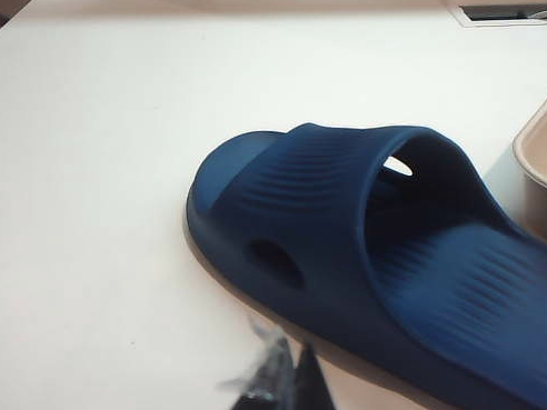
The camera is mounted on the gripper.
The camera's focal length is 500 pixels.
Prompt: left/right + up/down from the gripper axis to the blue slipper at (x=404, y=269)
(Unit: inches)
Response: Move 1.5 in right and 3.5 in down.

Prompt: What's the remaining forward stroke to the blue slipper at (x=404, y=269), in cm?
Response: Something like 12.7 cm.

